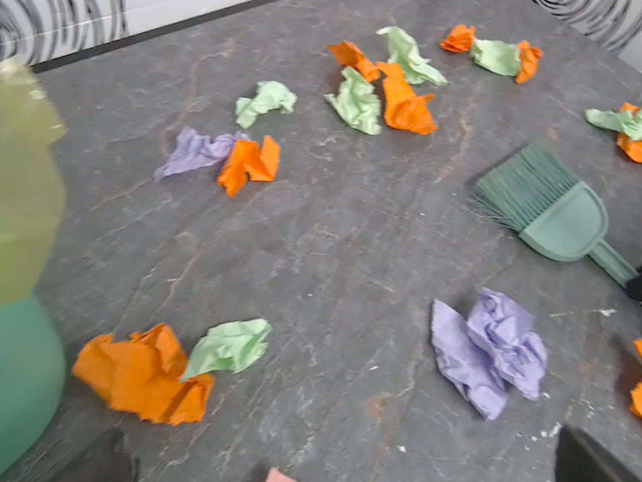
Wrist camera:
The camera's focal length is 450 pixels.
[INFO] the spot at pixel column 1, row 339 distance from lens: 20.9 cm
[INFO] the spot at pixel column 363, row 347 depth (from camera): 35.4 cm
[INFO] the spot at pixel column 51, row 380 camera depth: 27.6 cm
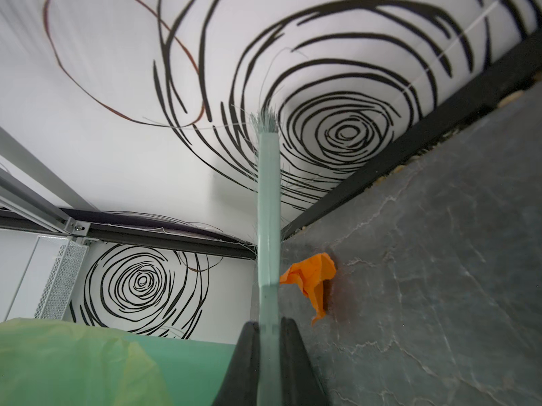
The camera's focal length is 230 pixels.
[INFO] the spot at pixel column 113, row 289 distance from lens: 49.3 cm
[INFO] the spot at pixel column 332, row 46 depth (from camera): 14.9 cm
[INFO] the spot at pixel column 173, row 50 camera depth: 16.4 cm
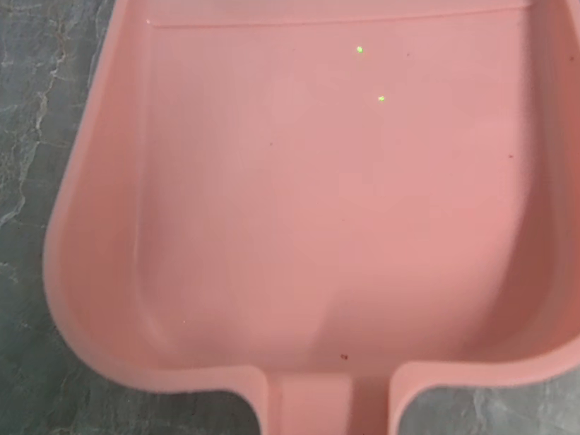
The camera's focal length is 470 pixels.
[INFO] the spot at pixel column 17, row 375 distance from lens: 17.6 cm
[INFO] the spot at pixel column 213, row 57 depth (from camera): 15.7 cm
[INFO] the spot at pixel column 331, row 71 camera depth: 15.0 cm
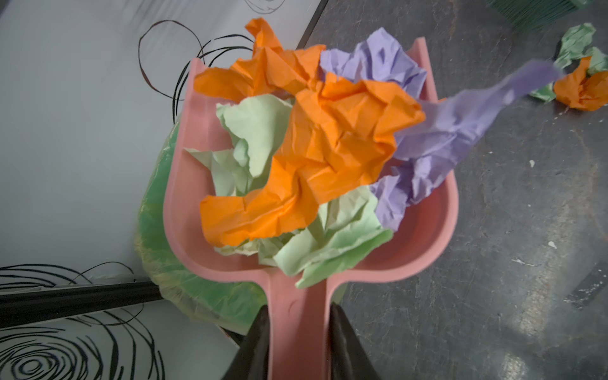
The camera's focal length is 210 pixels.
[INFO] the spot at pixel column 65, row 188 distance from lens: 32.9 cm
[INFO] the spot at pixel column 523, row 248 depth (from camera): 31.5 cm
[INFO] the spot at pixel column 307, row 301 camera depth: 8.4 cm
